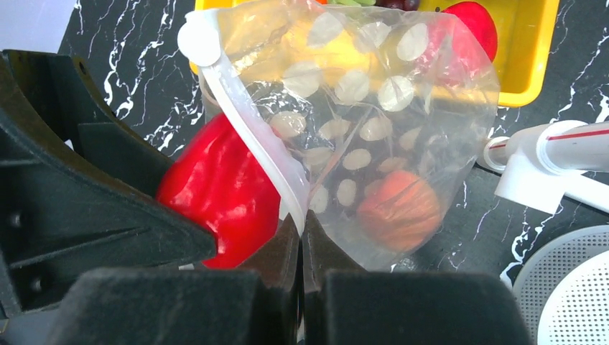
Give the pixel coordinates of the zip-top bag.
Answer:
[388, 122]

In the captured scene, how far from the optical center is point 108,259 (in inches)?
5.58

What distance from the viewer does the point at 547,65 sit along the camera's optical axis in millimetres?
335

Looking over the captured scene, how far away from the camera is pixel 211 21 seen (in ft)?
0.379

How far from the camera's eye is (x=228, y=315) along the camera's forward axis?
31mm

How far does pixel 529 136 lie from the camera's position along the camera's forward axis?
208 millimetres

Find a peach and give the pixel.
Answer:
[398,210]

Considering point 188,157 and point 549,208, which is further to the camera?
point 549,208

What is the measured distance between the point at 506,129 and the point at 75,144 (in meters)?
0.401

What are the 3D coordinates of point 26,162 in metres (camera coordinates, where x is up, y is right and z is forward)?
(0.005, -0.102, 0.113)

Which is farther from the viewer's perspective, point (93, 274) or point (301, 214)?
point (301, 214)

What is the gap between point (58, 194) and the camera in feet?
0.408

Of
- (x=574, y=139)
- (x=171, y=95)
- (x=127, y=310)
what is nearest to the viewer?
(x=127, y=310)

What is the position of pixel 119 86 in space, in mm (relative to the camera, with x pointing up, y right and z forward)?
(136, -283, 471)

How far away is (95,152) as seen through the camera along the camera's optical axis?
0.189 metres

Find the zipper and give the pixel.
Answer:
[240, 108]

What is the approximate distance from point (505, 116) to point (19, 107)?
407 millimetres

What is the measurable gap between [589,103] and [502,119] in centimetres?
8.3

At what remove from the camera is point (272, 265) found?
8.2 centimetres

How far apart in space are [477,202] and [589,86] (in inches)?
6.49
